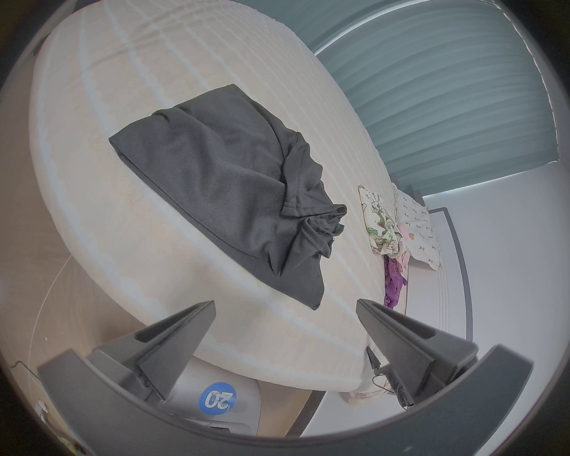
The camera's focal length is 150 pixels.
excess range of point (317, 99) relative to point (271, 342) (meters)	0.26
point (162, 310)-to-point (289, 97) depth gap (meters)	0.21
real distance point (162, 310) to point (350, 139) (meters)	0.75
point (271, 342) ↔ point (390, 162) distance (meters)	1.83
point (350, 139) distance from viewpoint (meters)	0.57
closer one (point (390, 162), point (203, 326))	point (203, 326)
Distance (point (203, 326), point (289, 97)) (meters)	0.45
